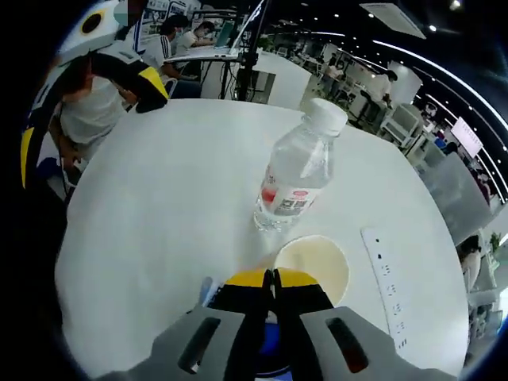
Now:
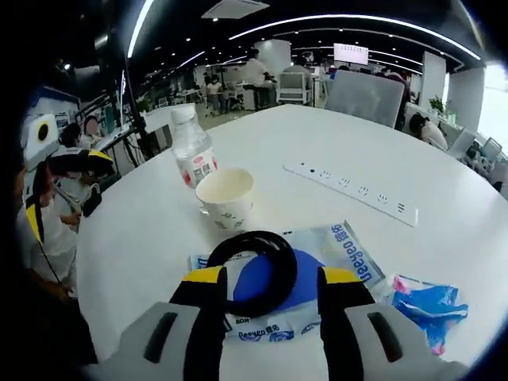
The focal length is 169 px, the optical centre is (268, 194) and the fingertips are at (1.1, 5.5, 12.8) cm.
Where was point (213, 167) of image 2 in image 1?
[307, 205]
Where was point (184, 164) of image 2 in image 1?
[279, 184]
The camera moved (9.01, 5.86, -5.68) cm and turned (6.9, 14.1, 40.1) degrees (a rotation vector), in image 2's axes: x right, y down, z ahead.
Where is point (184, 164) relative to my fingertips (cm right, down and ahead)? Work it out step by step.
Same point in image 1: (279, 184)
Lens distortion: too large to triangulate
Estimated depth: about 21.4 cm
Right of the camera: about -11.9 cm
Down from the camera: about -4.3 cm
From the fingertips = (right, down, depth) - fingertips = (-11.9, -4.3, 21.4) - (1.1, 5.5, 12.8) = (-13.0, -9.8, 8.6) cm
Would closing now pinch that exact spot? no
